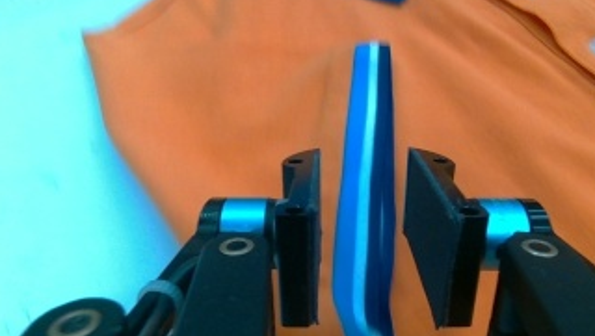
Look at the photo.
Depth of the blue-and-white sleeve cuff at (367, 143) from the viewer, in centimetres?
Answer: 15.4
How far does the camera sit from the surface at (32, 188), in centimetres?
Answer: 17.6
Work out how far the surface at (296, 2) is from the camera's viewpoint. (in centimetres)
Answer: 20.7
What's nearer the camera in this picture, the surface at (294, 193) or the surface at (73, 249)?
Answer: surface at (294, 193)
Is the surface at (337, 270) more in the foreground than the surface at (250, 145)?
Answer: yes
